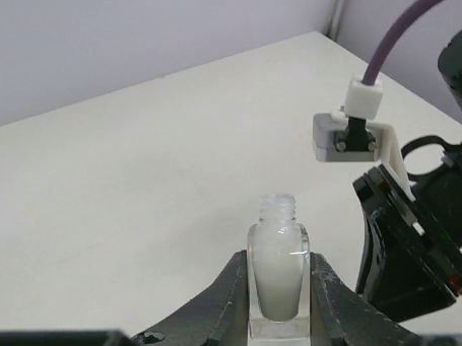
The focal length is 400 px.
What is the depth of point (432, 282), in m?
0.281
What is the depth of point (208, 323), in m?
0.085
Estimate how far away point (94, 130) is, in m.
0.573
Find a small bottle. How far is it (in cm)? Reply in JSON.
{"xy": [277, 250], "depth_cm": 12.3}
